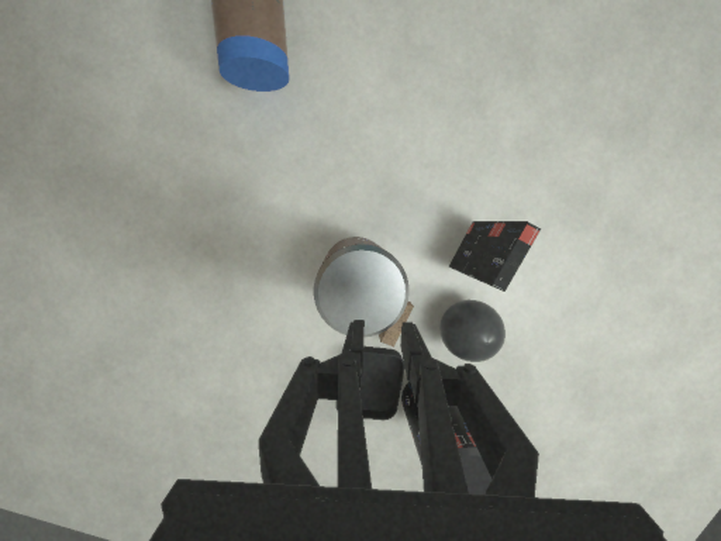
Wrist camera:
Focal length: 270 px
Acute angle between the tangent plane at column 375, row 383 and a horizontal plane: 0 degrees
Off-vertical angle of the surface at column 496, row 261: 1 degree
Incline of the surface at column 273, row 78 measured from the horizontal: 90 degrees
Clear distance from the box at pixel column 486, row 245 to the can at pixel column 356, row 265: 71 mm
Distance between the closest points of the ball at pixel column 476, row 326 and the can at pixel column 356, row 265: 70 mm
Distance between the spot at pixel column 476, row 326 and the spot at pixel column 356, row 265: 147 mm
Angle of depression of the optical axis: 79 degrees
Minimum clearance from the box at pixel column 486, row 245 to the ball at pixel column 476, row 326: 26 mm
